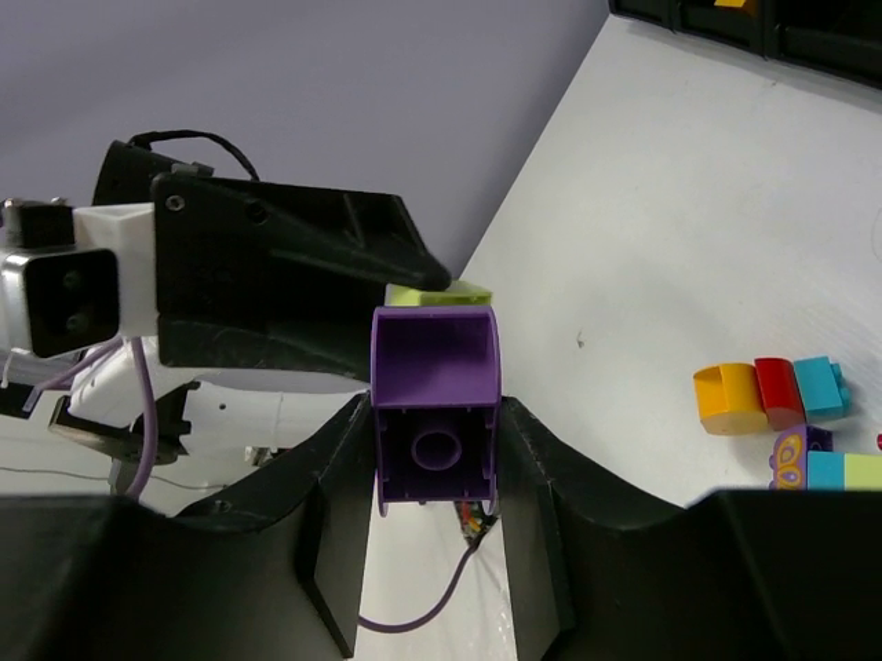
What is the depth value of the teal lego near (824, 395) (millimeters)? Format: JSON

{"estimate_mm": 316}

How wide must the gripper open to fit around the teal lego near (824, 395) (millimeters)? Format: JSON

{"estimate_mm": 25}

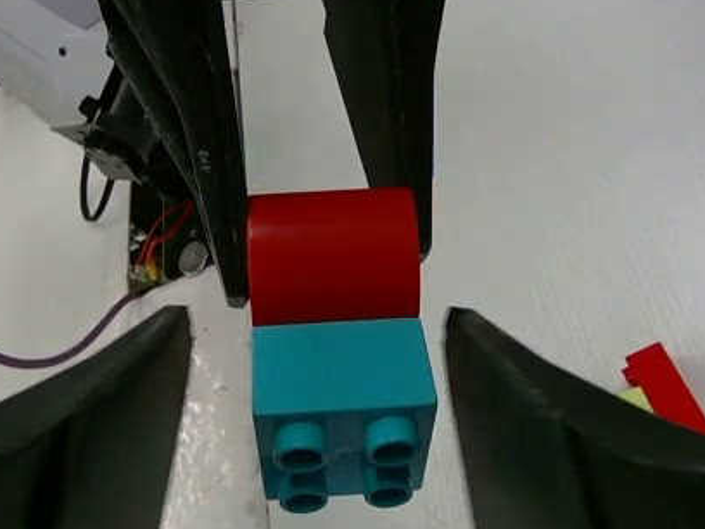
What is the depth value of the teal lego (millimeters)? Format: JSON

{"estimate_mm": 113}

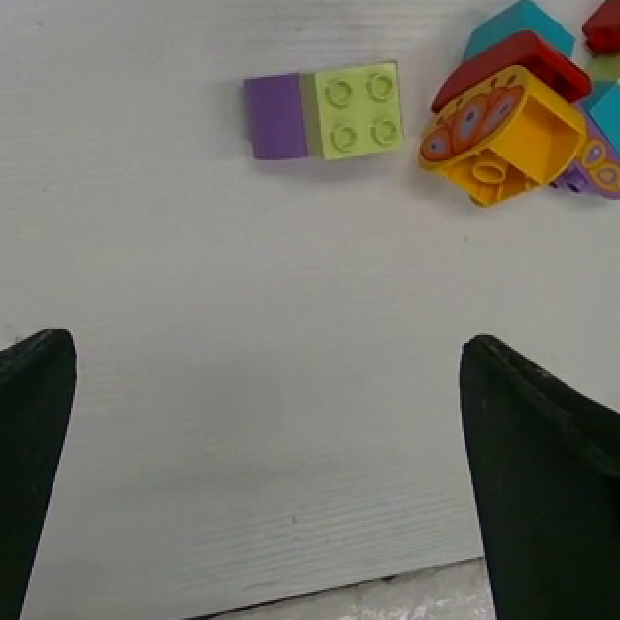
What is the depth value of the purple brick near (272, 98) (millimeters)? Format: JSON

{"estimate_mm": 292}

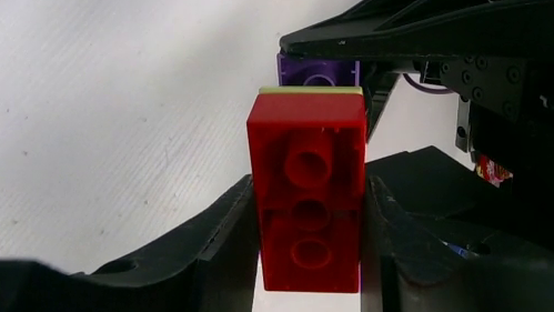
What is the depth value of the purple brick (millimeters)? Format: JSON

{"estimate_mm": 169}

